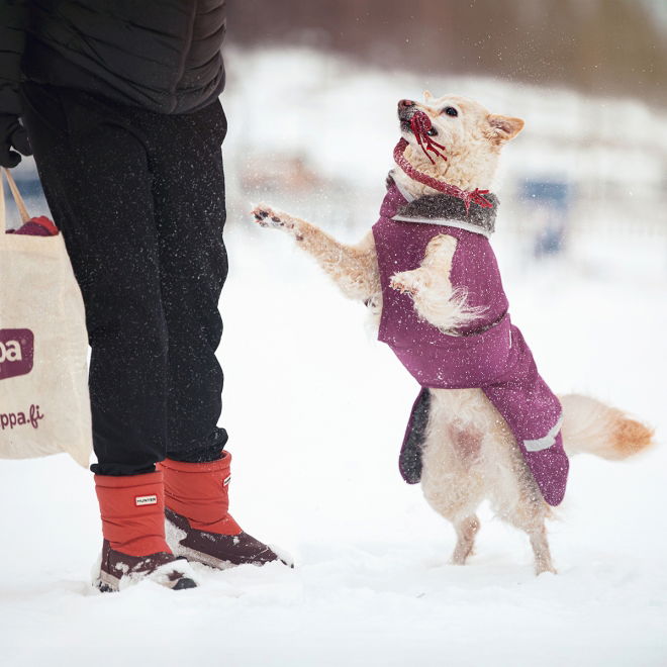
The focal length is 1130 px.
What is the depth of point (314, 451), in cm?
269.5
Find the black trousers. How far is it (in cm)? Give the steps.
Position in the image: (141, 268)
Endpoints: (114, 104), (172, 456)
Size in pixels = sqrt((172 - 114)**2 + (456 - 104)**2) = 357 px
Actual size ~ 55.2 cm
Depth = focal length * actual size / size in pixels = 1130 * 55.2 / 357 = 174.7 cm
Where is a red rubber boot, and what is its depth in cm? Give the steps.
Position in the image: (207, 516)
Endpoints: (170, 459), (239, 564)
Size in pixels = sqrt((239 - 170)**2 + (564 - 459)**2) = 126 px
Actual size ~ 21.5 cm
Depth = focal length * actual size / size in pixels = 1130 * 21.5 / 126 = 192.8 cm
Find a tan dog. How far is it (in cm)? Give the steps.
Position in the image: (463, 415)
Endpoints: (402, 100), (536, 569)
Size in pixels = sqrt((536 - 402)**2 + (569 - 100)**2) = 488 px
Actual size ~ 88.8 cm
Depth = focal length * actual size / size in pixels = 1130 * 88.8 / 488 = 205.6 cm
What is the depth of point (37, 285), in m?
1.729
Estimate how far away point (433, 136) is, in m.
1.969
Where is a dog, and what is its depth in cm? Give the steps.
Position in the image: (458, 321)
Endpoints: (401, 103), (539, 572)
Size in pixels = sqrt((539 - 401)**2 + (572 - 103)**2) = 489 px
Actual size ~ 86.9 cm
Depth = focal length * actual size / size in pixels = 1130 * 86.9 / 489 = 200.8 cm
